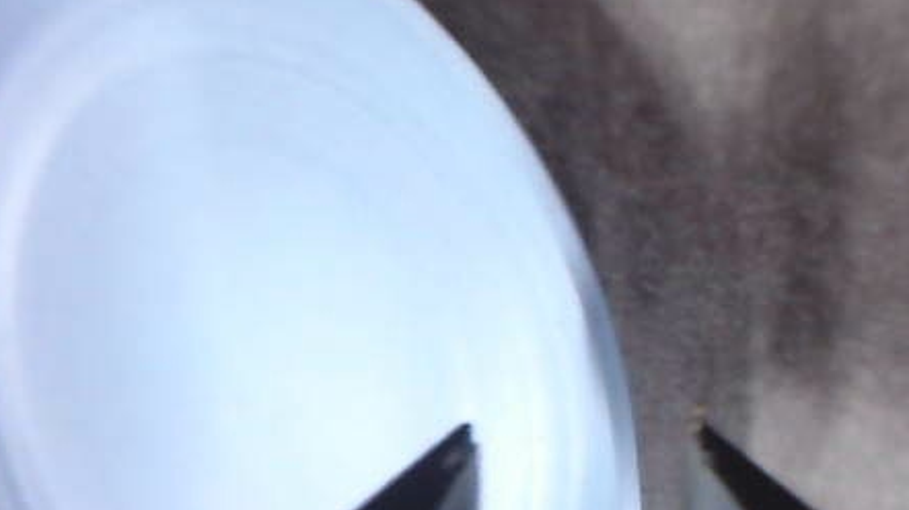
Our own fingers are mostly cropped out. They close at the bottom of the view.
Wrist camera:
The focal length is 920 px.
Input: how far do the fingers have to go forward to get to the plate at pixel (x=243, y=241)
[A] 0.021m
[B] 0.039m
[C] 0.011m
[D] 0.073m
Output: [D]
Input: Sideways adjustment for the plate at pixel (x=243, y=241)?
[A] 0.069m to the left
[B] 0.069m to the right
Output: [A]
